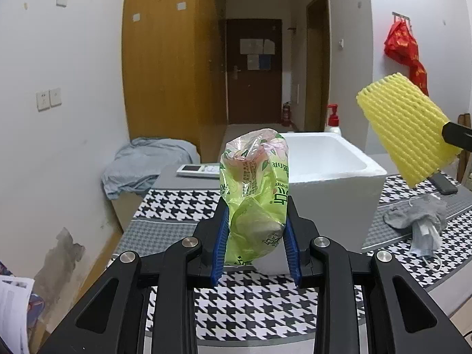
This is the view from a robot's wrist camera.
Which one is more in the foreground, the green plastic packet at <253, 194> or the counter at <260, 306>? the green plastic packet
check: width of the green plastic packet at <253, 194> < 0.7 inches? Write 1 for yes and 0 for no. 0
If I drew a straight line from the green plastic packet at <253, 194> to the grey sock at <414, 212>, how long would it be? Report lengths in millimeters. It comes to 369 millimeters.
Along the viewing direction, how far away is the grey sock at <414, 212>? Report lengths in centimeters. Looks like 30.0 centimeters.
